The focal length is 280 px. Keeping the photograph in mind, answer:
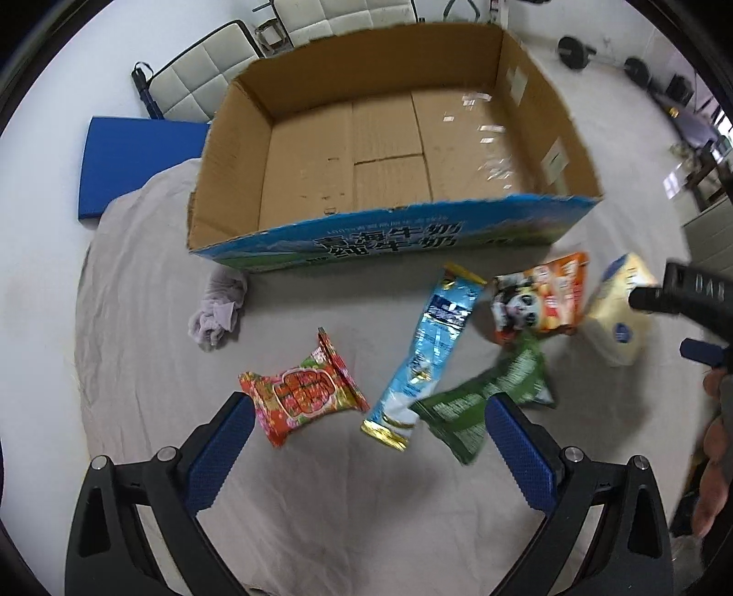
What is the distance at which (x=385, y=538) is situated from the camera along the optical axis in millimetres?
229

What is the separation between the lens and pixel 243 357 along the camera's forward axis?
283 mm

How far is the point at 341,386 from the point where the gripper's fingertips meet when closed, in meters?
0.129

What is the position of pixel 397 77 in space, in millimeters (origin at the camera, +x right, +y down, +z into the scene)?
(39, -310, 276)

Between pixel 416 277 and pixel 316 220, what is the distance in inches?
4.63

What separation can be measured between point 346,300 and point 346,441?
0.451ft

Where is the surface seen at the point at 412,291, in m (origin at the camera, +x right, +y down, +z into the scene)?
(0.041, -0.018, 0.259)

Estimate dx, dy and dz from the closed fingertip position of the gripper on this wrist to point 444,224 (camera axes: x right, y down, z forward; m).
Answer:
(0.057, -0.100, 0.068)

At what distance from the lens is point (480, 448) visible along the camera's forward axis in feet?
0.742

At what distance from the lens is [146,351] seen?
316 mm

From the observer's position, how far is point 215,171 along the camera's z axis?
22.7 centimetres

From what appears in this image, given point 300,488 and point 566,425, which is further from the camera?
point 300,488

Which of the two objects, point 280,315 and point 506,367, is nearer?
point 506,367

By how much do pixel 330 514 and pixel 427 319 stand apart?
23.1 centimetres

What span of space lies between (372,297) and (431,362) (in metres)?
0.081

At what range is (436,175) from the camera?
26.2cm

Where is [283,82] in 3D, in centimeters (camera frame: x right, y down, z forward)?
(-11.3, -30.5, 27.0)

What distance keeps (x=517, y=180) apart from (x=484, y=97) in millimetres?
140

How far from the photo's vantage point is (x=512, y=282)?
0.222 meters

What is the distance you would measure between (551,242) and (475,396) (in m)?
0.169

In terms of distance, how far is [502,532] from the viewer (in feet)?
0.673

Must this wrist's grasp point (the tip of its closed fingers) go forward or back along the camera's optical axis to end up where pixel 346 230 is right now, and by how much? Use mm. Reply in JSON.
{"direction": "forward", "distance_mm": 70}

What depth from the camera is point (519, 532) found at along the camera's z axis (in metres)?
0.201

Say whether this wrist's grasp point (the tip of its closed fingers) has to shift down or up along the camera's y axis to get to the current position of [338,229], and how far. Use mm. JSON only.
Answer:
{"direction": "up", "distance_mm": 94}
